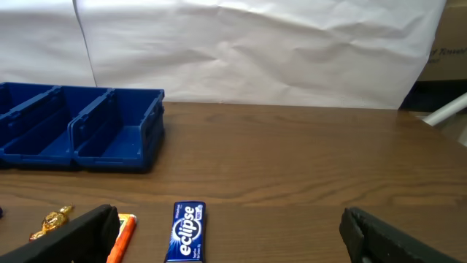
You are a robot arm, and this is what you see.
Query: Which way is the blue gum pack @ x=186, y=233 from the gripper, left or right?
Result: Left.
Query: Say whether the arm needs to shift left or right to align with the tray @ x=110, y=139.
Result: Left.
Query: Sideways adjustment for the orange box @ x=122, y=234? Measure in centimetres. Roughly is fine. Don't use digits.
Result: Left four centimetres.
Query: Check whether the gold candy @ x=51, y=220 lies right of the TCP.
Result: No.
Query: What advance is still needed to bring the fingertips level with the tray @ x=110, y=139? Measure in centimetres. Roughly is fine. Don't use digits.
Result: Thirty centimetres.
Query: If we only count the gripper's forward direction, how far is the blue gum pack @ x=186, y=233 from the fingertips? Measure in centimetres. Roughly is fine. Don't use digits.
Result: Ten centimetres.
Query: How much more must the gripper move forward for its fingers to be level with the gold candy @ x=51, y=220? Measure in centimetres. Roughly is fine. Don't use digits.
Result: Eleven centimetres.
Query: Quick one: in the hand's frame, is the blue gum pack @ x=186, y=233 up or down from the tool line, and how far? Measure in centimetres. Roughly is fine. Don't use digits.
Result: Down fourteen centimetres.
